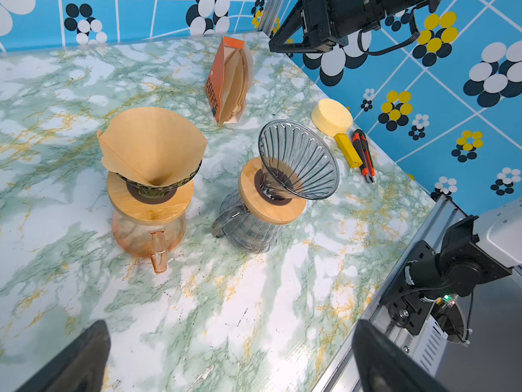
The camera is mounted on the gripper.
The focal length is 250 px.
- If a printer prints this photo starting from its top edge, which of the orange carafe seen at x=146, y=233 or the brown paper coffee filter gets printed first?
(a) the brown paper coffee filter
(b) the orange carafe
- a
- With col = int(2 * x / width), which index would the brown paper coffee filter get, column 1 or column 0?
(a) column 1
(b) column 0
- b
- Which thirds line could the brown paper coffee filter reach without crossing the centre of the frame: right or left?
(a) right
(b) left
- b
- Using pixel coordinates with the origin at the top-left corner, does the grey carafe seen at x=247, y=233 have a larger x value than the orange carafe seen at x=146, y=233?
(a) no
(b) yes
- b
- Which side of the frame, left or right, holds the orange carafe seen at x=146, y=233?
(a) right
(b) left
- b
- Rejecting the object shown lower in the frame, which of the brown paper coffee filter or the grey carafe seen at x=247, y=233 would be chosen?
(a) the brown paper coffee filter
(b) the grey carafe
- a
